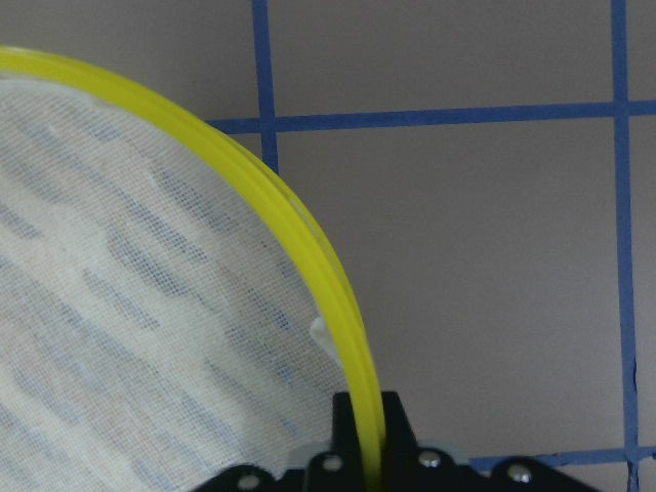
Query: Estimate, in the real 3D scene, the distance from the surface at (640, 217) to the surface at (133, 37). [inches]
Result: 14.1 inches
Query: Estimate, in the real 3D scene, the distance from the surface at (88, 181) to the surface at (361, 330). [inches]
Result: 4.6 inches
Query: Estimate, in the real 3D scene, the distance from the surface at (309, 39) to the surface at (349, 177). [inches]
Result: 3.7 inches
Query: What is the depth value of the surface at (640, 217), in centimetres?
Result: 32.0 centimetres
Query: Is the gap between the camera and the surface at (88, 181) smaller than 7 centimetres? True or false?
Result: false
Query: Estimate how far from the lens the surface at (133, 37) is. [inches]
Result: 12.1 inches
